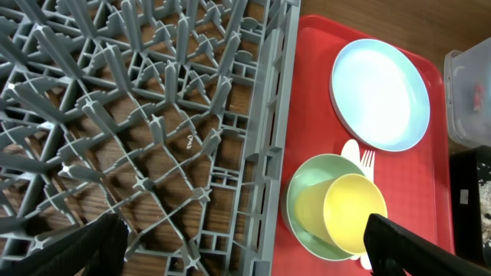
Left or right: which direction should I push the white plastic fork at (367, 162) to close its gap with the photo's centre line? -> left
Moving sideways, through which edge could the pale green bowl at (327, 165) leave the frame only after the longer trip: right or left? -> left
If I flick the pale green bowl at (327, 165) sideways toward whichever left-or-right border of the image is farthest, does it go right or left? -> left
